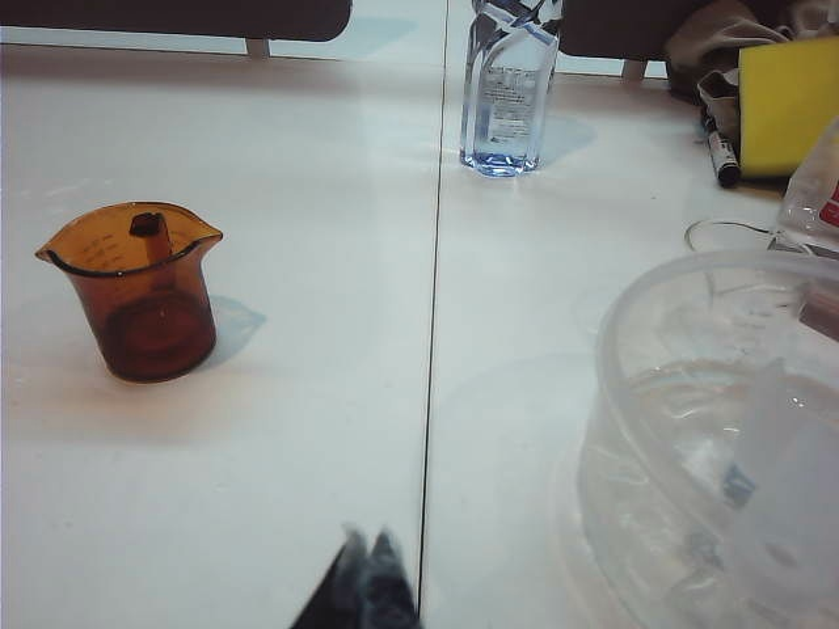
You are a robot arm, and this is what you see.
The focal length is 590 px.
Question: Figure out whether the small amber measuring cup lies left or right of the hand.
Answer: left

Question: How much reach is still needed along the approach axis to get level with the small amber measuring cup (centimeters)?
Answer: 18 centimetres

